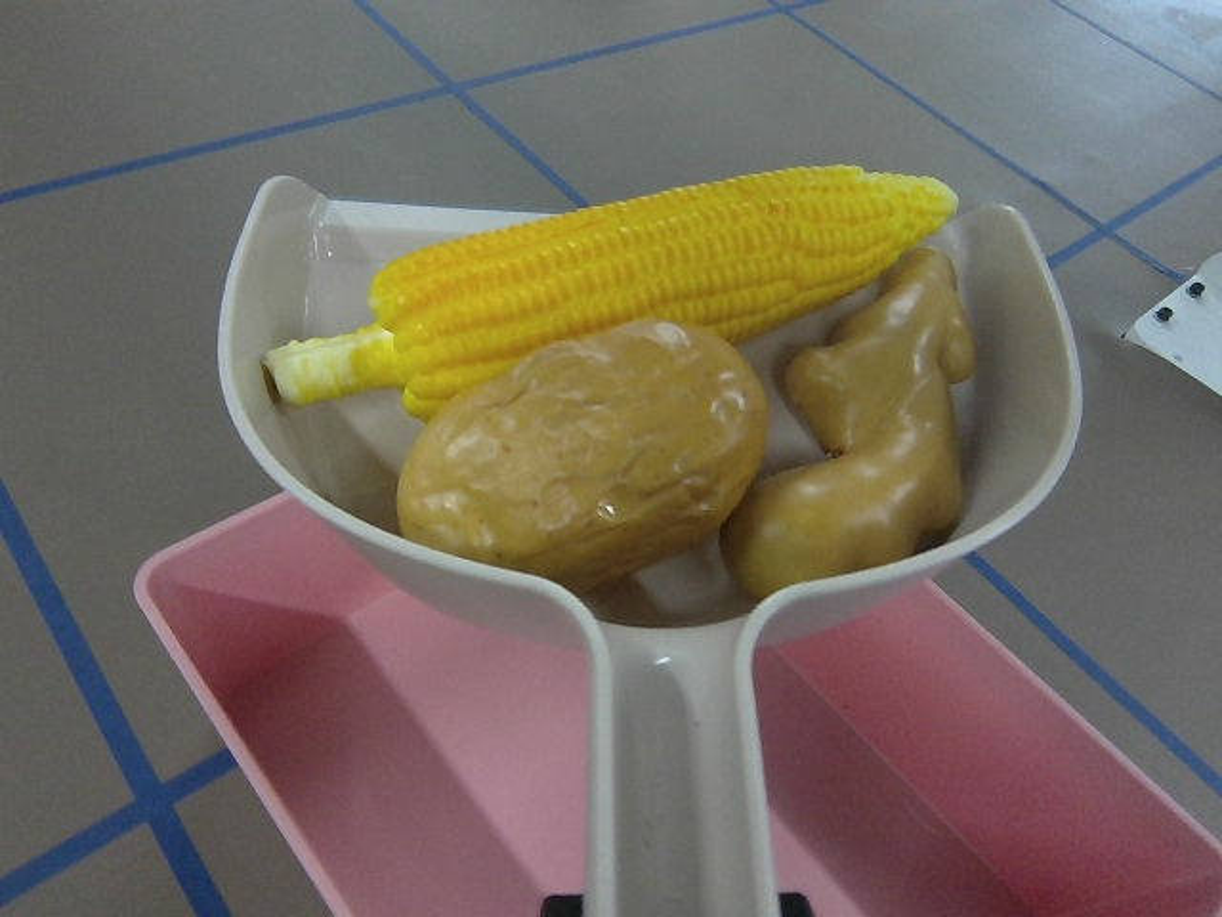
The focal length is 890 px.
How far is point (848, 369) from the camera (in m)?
0.21
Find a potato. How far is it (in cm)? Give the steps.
Position in the image: (604, 457)
Edges: (537, 353), (629, 571)
Apparent span = sqrt((629 - 537)^2 + (571 - 353)^2) = 237 px
Physical span ≈ 4.9 cm
Distance = focal length * physical span / apparent span = 890 * 4.9 / 237 = 18.4 cm
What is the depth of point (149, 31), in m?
0.66
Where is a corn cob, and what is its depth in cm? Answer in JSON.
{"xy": [736, 256], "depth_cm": 20.2}
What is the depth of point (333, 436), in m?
0.21
